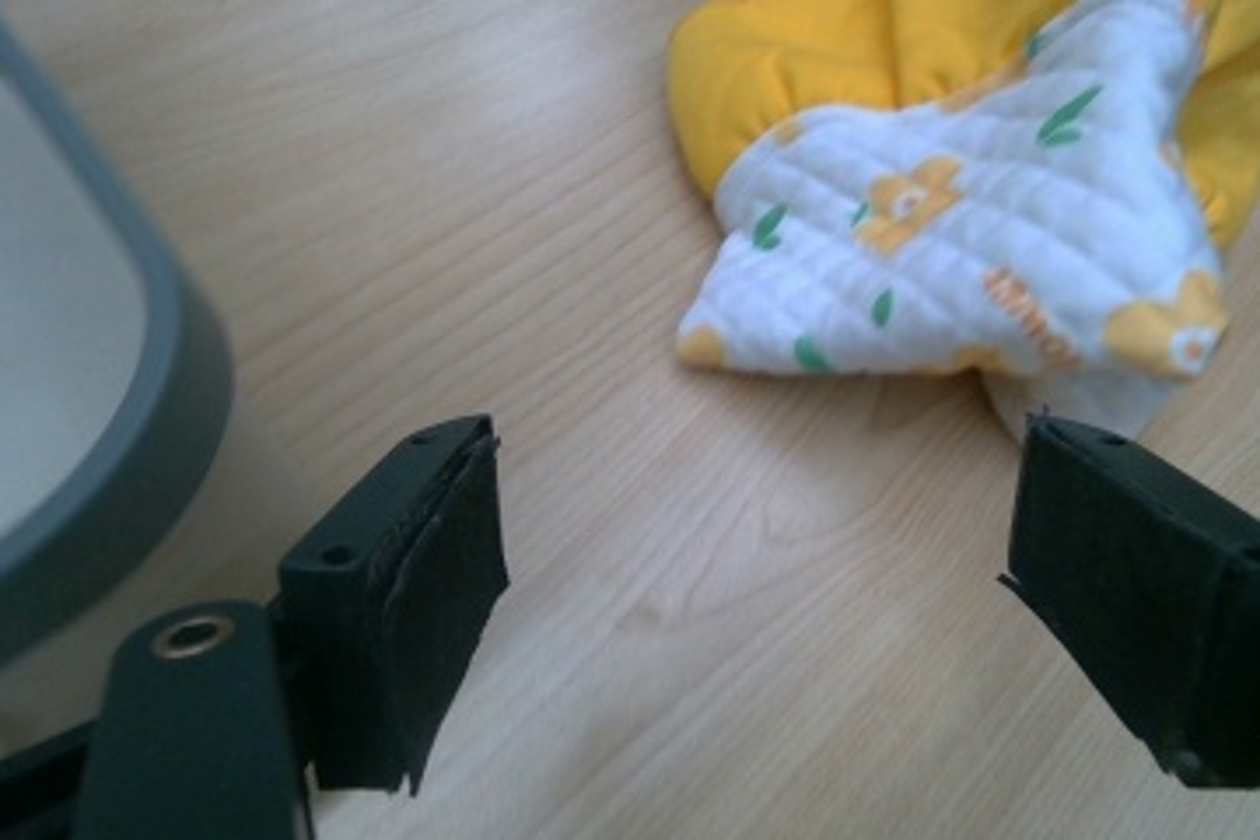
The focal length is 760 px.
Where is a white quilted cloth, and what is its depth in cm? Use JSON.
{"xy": [964, 232], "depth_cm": 16.2}
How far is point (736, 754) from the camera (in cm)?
15.9
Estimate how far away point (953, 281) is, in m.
0.158
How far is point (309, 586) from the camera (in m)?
0.065
